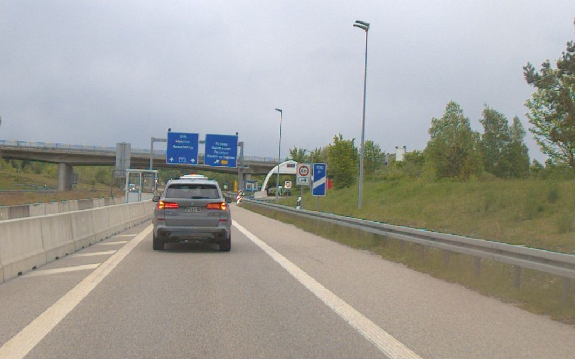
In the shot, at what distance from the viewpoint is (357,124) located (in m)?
42.3

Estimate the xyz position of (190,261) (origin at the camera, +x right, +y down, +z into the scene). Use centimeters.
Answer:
(-209, 169, 1853)

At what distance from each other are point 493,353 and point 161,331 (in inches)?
136

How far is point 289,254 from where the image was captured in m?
21.3

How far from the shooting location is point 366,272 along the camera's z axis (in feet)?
55.3

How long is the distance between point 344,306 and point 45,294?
4245 millimetres

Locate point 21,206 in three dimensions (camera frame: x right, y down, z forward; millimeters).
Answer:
(-9370, 912, 30051)

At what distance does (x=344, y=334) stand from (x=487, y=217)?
2256 cm

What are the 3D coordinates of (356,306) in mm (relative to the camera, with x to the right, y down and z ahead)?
(936, 1644, 11904)

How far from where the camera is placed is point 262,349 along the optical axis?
334 inches

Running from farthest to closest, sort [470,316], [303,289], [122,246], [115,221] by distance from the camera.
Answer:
1. [115,221]
2. [122,246]
3. [303,289]
4. [470,316]

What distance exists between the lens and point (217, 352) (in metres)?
8.22

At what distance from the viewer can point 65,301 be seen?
38.0ft

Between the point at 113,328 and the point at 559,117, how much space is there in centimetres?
3274

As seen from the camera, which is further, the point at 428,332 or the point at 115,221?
the point at 115,221

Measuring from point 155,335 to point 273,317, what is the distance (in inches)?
75.3

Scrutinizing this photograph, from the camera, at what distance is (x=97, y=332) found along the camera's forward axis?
30.0 ft

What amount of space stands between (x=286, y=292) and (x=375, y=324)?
3266 millimetres

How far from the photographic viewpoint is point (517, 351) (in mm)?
8737

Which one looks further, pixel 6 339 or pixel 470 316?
pixel 470 316

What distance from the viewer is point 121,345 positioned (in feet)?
27.9

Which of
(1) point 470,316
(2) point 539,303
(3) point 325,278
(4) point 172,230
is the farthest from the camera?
(4) point 172,230

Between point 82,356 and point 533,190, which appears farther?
point 533,190
